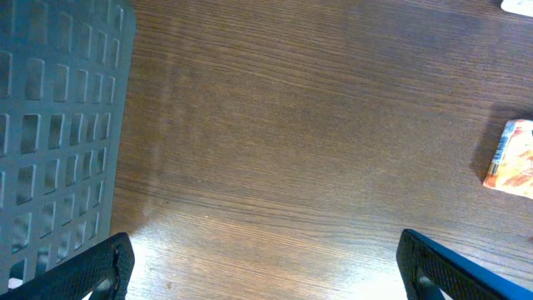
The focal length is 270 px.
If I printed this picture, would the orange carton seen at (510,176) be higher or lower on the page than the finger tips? higher
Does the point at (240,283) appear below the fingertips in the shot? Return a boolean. true
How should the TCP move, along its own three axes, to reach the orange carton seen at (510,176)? right: 10.0 inches / down: 2.9 inches / forward: 6.7 inches
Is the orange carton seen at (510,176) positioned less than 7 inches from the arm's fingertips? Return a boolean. false
